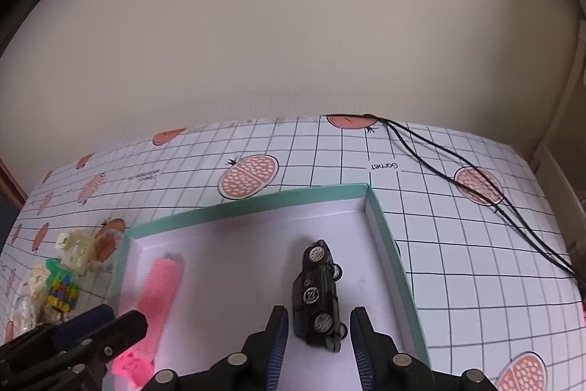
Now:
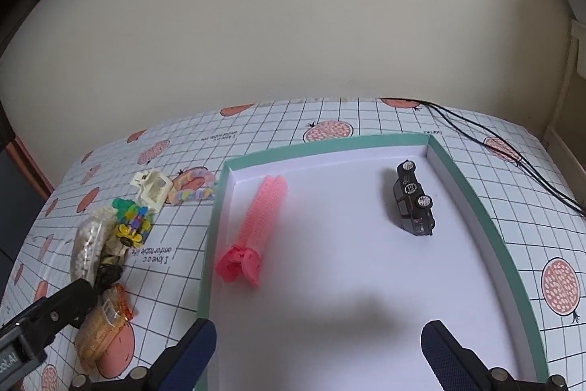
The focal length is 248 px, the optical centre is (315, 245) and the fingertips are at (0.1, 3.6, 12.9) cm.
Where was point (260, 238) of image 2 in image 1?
[147, 343]
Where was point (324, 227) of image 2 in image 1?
[213, 330]
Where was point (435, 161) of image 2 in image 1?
[372, 221]
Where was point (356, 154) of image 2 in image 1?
[270, 215]
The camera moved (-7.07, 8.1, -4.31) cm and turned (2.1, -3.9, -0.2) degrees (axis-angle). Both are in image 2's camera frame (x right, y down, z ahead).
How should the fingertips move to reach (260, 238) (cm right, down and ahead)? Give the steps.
In image 1: (147, 343)
Lens distortion: too large to triangulate
Estimated depth ≈ 19.4 cm
Right of the camera = (x − centre x) × depth ÷ focal length = (260 − 315) × 19.4 ÷ 248 = -4.3 cm
Down from the camera = (y − centre y) × depth ÷ focal length = (238 − 245) × 19.4 ÷ 248 = -0.5 cm
From the fingertips = (right, down, depth) − fingertips = (-4.3, -0.5, 19.4) − (0.1, 3.6, 12.9) = (-4.4, -4.1, 6.5) cm
Between the fingers? no
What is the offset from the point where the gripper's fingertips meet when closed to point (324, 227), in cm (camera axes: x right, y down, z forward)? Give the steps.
In image 1: (213, 330)
Lens distortion: significant, but it mostly cancels in the depth
Without the rotation = (213, 330) rotated by (-2.1, 3.9, 0.2) degrees = (231, 338)
Parallax in y = 338 − 227 = 111 px
Pixels from centre = 338 − 245 = 93 px
Depth = (focal length × move down − pixels from centre × move ahead) ÷ parallax = (248 × 8.1 − 93 × (-4.31)) ÷ 111 = (2008.8 − (-400.83)) ÷ 111 = 2409.63 ÷ 111 = 21.7 cm
Right of the camera = (x − centre x) × depth ÷ focal length = (324 − 315) × 21.7 ÷ 248 = 0.8 cm
Down from the camera = (y − centre y) × depth ÷ focal length = (227 − 245) × 21.7 ÷ 248 = -1.6 cm
From the fingertips = (right, down, depth) − fingertips = (0.8, -1.6, 21.7) − (0.1, 3.6, 12.9) = (0.7, -5.2, 8.8) cm
Between the fingers? no
